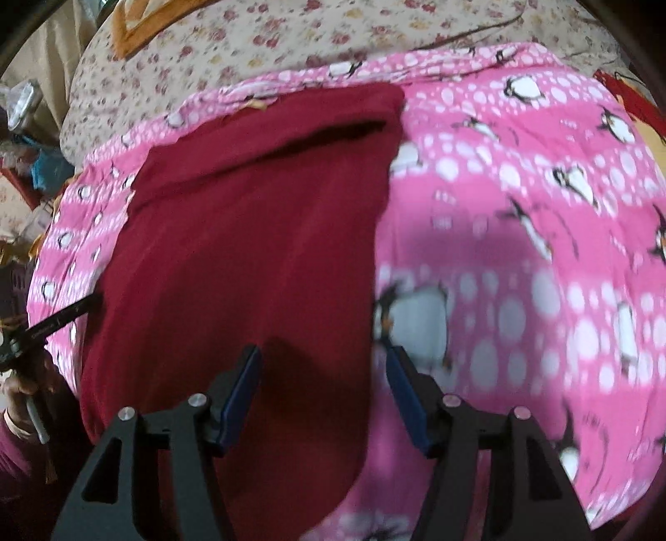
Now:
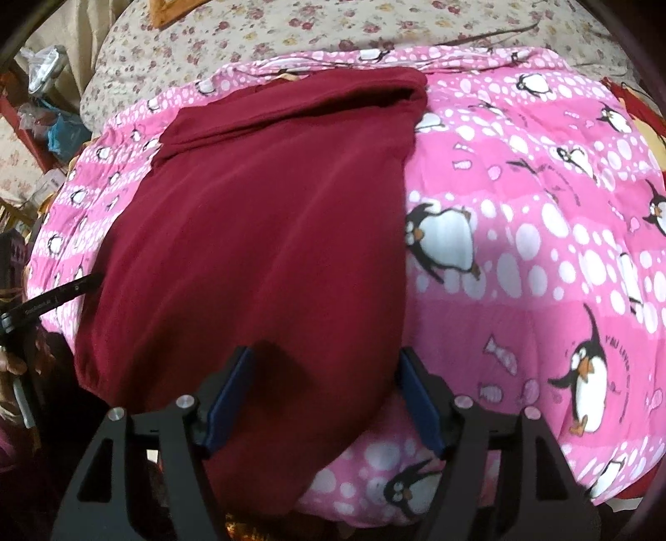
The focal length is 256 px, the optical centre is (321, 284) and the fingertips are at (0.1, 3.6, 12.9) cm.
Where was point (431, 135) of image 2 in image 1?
[407, 184]
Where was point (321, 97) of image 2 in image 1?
[285, 138]
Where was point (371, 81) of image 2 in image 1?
[338, 115]
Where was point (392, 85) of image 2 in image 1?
[360, 118]
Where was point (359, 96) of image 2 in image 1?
[327, 132]
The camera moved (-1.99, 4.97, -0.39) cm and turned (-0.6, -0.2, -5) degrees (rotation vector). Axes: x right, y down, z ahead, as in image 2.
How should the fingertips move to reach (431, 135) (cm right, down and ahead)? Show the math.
Same point in image 1: (407, 184)
Lens distortion: too large to triangulate
Estimated depth ~ 16.7 cm
Right of the camera ~ 8.9 cm
Down from the camera ~ -12.0 cm
From the fingertips = (right, down, depth) - fingertips = (8.9, -12.0, 16.7) - (0.1, 3.6, 12.9) = (8.8, -15.6, 3.8) cm
Would closing now pinch that exact spot? no
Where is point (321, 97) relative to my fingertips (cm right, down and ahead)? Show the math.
Same point in image 1: (285, 138)
Lens distortion: too large to triangulate
Estimated depth ~ 20.7 cm
Right of the camera ~ 0.0 cm
Down from the camera ~ -18.8 cm
From the fingertips = (right, down, depth) - fingertips = (0.0, -18.8, 20.7) - (0.1, 3.6, 12.9) = (-0.1, -22.4, 7.8) cm
Would closing now pinch that exact spot? no
